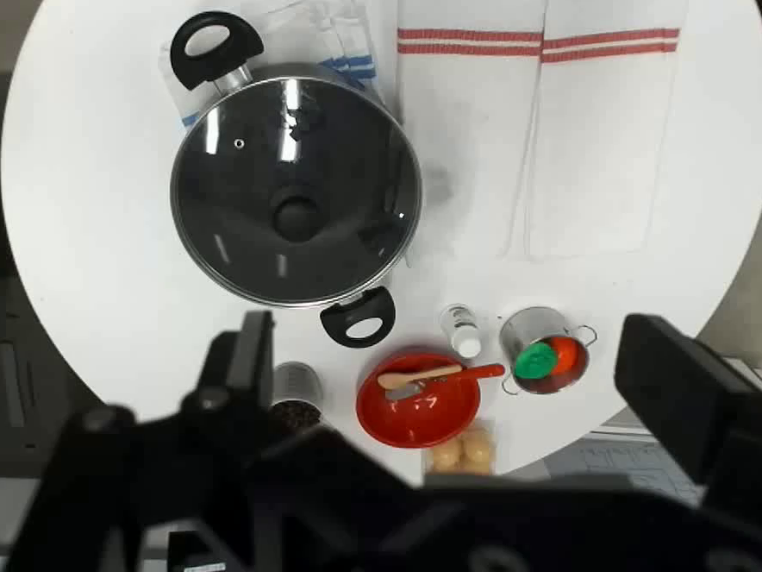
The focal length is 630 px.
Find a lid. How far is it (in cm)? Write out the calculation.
Position in the image: (294, 186)
Edges: (171, 192), (419, 188)
Size in the image = √((419 - 171)² + (192 - 188)²) = 248 px
True size ≈ 24.2 cm
Depth = focal length × true size / size in the image = 630 × 24.2 / 248 = 61.5 cm
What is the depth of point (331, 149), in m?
0.59
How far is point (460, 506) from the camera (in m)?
0.09
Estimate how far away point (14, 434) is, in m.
1.25
